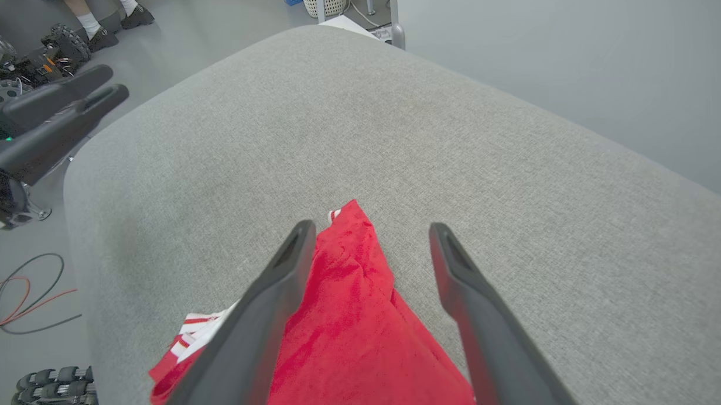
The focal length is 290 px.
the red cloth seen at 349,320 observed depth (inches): 6.9
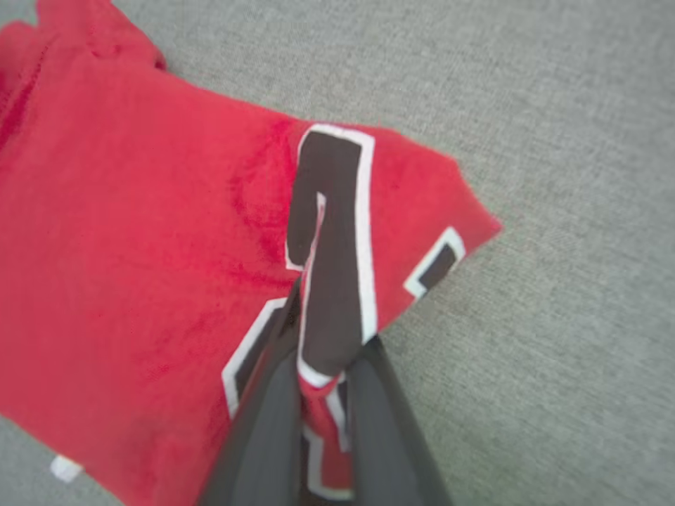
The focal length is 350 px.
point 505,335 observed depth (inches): 4.3
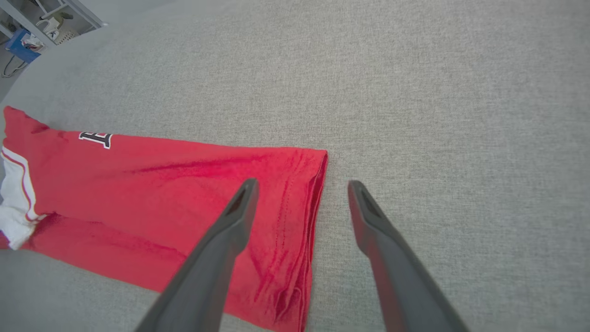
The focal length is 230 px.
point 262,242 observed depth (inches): 6.6
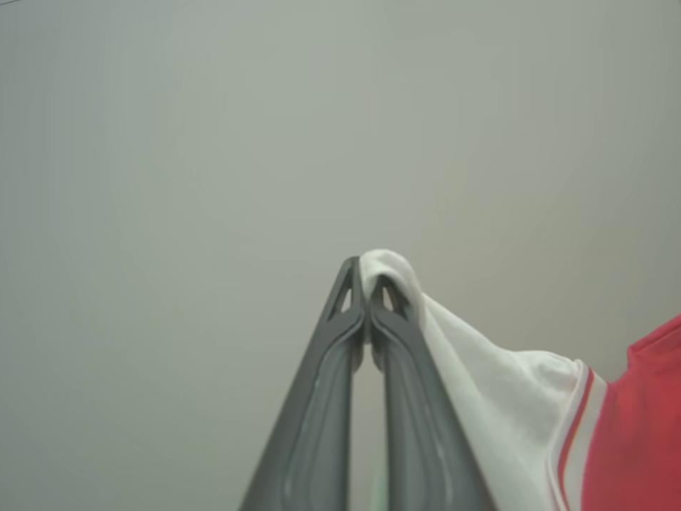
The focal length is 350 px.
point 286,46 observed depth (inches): 16.8
